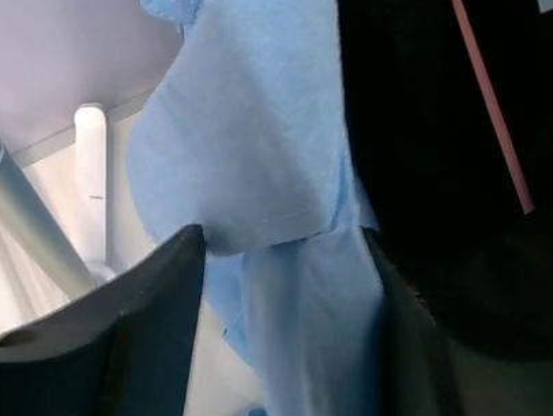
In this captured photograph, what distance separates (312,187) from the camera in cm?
11.2

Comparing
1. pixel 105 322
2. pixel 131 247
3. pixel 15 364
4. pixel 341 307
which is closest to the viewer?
pixel 15 364

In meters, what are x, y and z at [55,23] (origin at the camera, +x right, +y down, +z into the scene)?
(-0.178, -0.148, 0.420)

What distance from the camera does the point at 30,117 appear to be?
493 millimetres

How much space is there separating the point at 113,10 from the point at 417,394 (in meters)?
0.44

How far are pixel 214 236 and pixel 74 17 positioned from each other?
35.2 cm

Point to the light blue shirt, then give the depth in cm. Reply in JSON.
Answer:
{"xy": [258, 128], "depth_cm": 11.6}

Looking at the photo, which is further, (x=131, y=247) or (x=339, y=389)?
(x=131, y=247)

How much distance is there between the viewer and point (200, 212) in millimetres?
153

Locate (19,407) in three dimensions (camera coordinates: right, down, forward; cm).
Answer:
(-2.5, 1.9, 5.3)

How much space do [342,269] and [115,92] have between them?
0.47m

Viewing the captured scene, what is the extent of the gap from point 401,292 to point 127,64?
0.47 meters

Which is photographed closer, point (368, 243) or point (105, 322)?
point (105, 322)

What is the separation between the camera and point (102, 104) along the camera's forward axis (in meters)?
0.53

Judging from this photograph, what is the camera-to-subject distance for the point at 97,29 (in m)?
0.45

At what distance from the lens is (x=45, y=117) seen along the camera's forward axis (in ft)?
1.66

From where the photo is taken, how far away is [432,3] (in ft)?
0.68

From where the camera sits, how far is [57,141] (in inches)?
20.64
